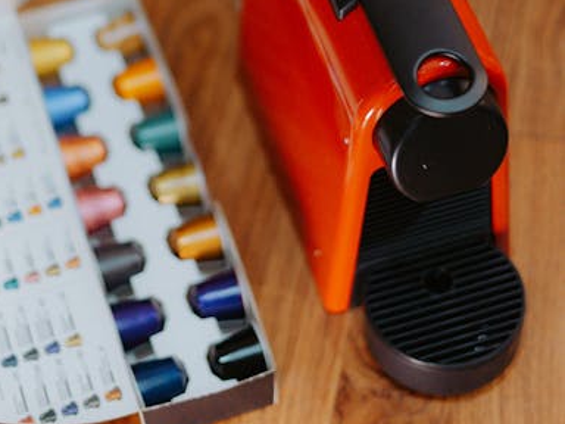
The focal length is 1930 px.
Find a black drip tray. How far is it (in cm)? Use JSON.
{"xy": [445, 318], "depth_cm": 109.0}
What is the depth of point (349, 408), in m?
1.11
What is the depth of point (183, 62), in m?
1.26
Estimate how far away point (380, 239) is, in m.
1.10
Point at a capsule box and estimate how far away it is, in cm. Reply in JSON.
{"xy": [71, 220], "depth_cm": 114.8}
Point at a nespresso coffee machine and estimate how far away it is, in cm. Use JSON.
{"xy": [372, 78], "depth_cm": 101.6}
